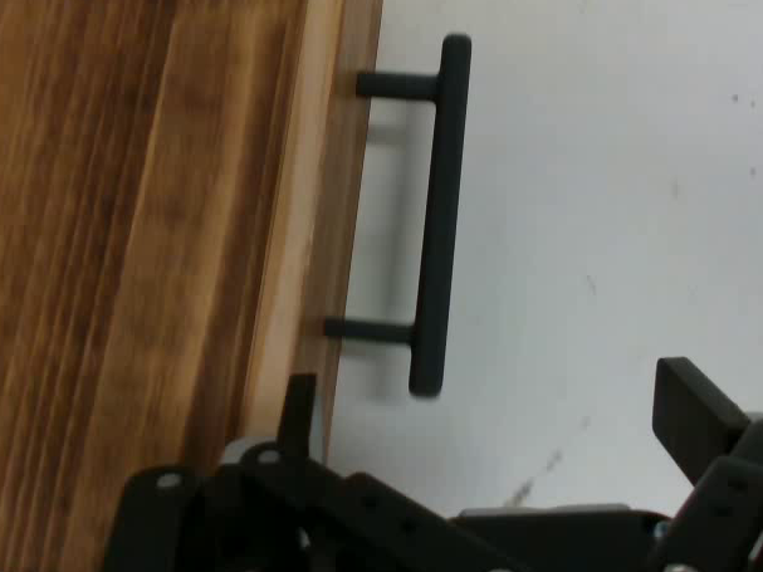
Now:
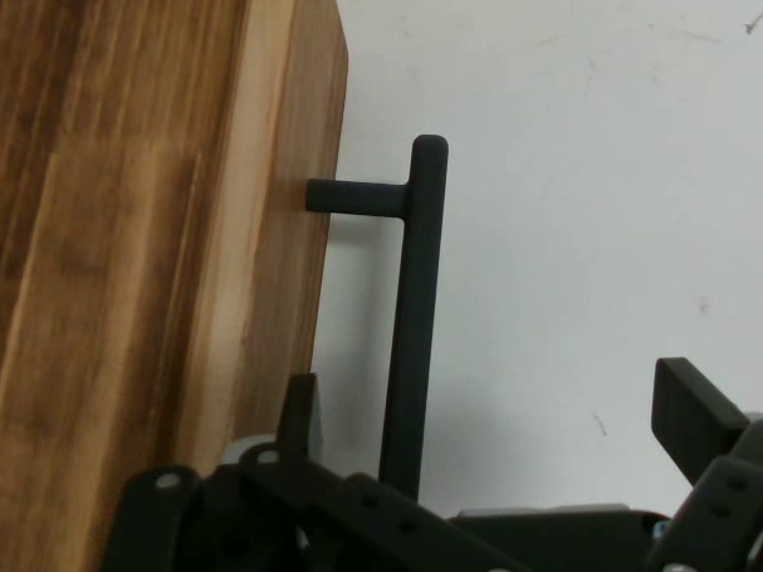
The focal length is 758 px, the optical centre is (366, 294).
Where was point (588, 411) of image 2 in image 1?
[582, 271]
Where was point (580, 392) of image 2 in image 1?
[575, 257]
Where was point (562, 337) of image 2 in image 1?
[561, 215]
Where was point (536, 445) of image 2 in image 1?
[539, 298]
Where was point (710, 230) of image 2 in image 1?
[681, 132]
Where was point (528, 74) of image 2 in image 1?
[532, 9]
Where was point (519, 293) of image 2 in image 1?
[526, 181]
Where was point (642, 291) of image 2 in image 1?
[626, 179]
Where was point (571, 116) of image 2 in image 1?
[568, 42]
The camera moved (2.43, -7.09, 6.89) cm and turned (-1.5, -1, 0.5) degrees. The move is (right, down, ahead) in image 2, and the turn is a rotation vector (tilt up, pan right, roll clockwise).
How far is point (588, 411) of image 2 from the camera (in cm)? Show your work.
Match in image 1: (582, 271)
Lens distortion: small
With the camera's turn undone = (582, 271) rotated by (1.5, 1, -0.5) degrees = (596, 249)
Disparity in y = 249 − 411 = -162 px
Pixels from centre = 249 − 294 = -45 px
Depth = (focal length × move down − pixels from centre × move ahead) / disparity = (758 × (-7.09) − (-45) × 6.89) / (-162) = (-5374.22 − (-310.05)) / (-162) = -5064.17 / (-162) = 31.3 cm
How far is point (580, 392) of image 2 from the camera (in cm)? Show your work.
Match in image 1: (575, 257)
Lens distortion: small
With the camera's turn undone = (575, 257) rotated by (1.5, 1, -0.5) degrees = (589, 235)
Disparity in y = 235 − 392 = -157 px
Pixels from centre = 235 − 294 = -59 px
Depth = (focal length × move down − pixels from centre × move ahead) / disparity = (758 × (-7.09) − (-59) × 6.89) / (-157) = (-5374.22 − (-406.51)) / (-157) = -4967.71 / (-157) = 31.6 cm
